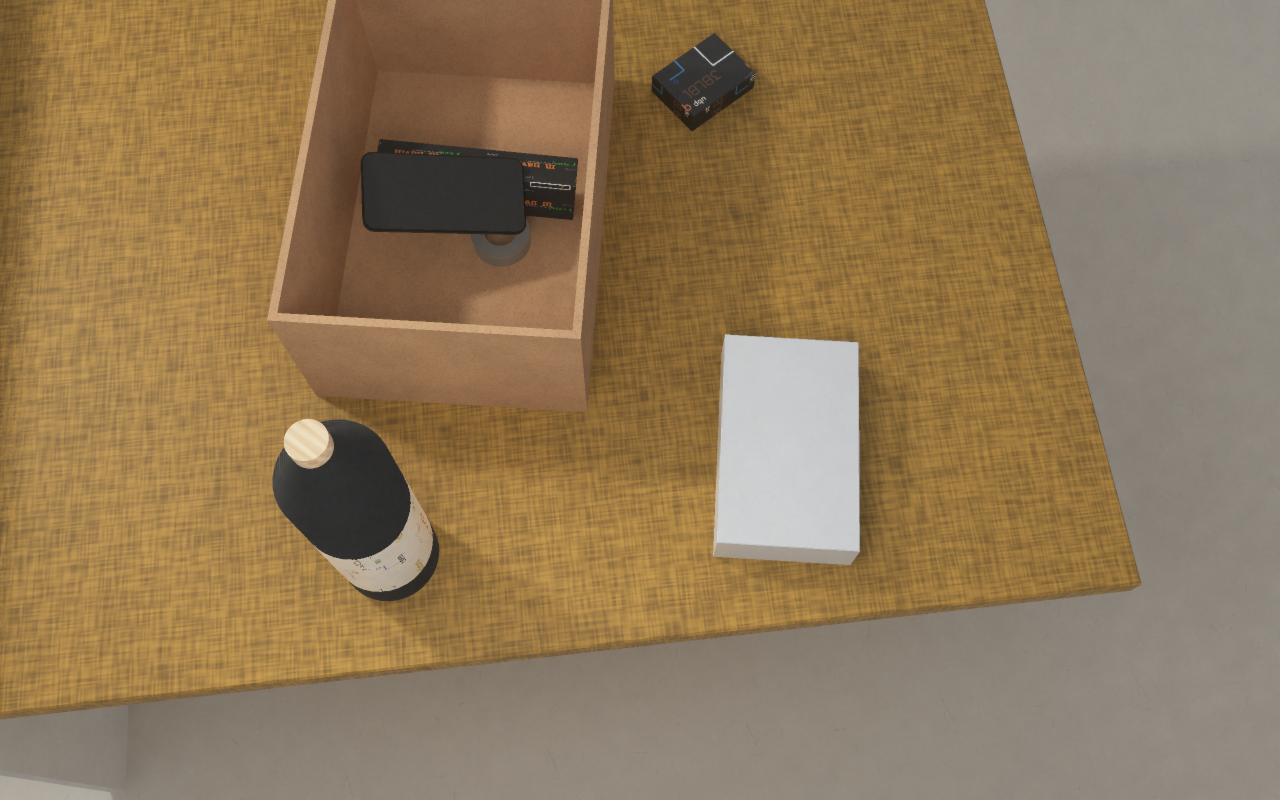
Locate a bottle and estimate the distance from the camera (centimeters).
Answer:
(355, 507), 86.2 centimeters

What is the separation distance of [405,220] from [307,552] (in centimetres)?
31.8

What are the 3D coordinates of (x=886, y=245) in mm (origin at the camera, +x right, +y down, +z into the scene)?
(249, -156, 1223)

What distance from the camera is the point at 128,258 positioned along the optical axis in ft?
3.970

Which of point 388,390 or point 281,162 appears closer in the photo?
point 388,390

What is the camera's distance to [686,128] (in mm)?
1271

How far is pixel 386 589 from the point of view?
104.4 cm

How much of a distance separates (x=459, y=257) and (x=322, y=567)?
333 mm

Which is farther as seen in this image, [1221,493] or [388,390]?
[1221,493]

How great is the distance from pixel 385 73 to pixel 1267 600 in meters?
1.406

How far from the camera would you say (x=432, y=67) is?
1.279 meters

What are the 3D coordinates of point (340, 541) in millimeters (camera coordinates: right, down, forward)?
(-221, 104, 891)

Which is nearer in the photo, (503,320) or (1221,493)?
(503,320)

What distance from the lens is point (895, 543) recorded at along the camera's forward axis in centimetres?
111.0

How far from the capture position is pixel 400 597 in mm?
1081

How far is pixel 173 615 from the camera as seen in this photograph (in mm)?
1081

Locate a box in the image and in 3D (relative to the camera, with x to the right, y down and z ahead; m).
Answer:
(703, 81), at (0.066, -0.332, 1.260)

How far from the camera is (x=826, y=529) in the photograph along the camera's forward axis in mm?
1061

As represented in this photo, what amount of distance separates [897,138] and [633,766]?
904 mm
